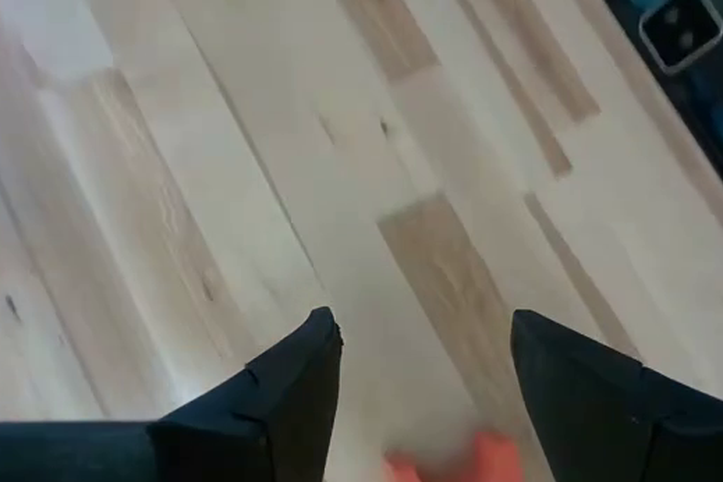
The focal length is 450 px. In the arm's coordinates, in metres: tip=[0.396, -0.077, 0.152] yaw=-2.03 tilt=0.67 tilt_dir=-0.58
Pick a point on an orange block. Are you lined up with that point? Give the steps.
Orange block: at (489, 479)
Where the gripper would land if lowered vertically: (379, 371)
Error right in the image ≈ 0.051 m
Error up in the image ≈ -0.052 m
Image right, in the arm's axes = (cos(yaw), sin(yaw)) = (cos(-2.03), sin(-2.03)) = (-0.443, -0.896)
Image up, in the arm's axes = (-sin(yaw), cos(yaw)) = (0.896, -0.443)
Move = error right × image right + error up × image up = 0.051 × (-0.443, -0.896) + (-0.052) × (0.896, -0.443) = (-0.069, -0.023) m
Target = tip + move = (0.396, -0.077) + (-0.069, -0.023) = (0.327, -0.100) m
Distance to move = √((-0.069)² + (-0.023)²) = 0.073 m
Lined up (within 0.02 m)? 0.073 ≥ 0.02, so no
